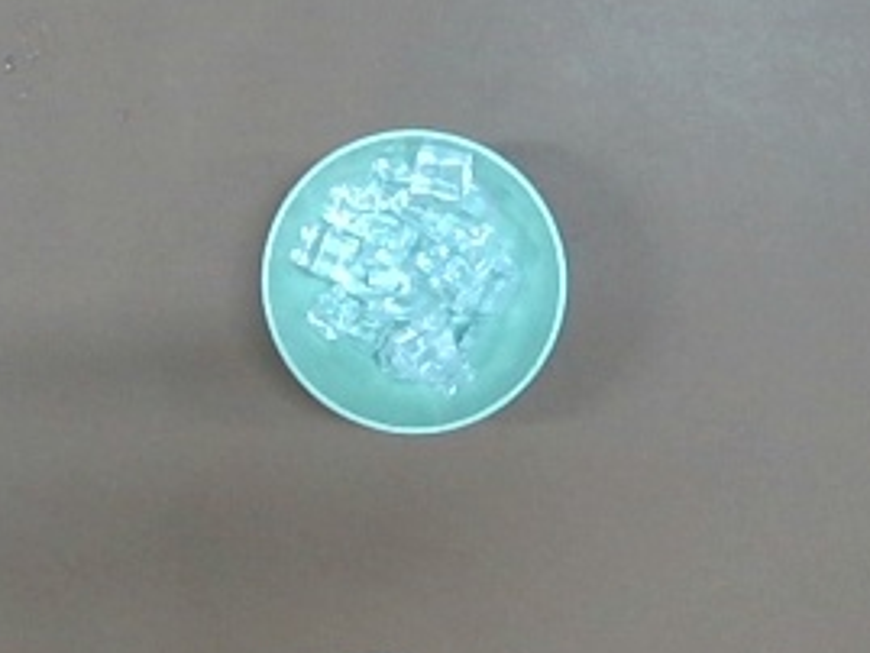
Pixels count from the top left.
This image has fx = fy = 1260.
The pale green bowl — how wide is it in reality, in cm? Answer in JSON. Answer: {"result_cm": 13.6}
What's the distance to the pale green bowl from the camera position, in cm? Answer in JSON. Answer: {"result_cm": 56.3}
